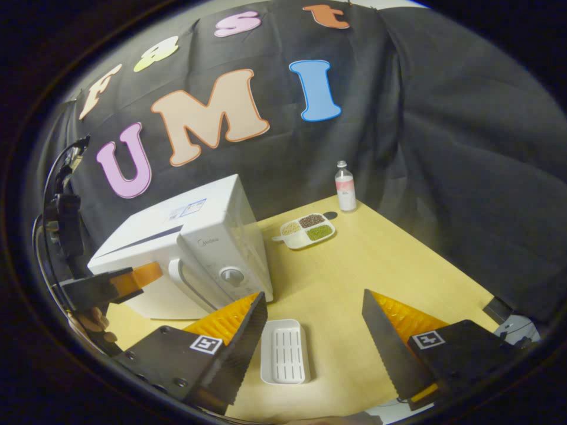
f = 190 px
Estimate the camera's range to point column 388, row 140.
(1) 45 cm
(2) 67 cm
(2) 67 cm
From where this photo was taken, how far away is the divided dish seen at column 308, row 230?
(1) 20 cm
(2) 34 cm
(3) 12 cm
(4) 57 cm
(4) 57 cm
Report the depth value at point column 245, row 106.
(1) 52 cm
(2) 23 cm
(3) 35 cm
(1) 52 cm
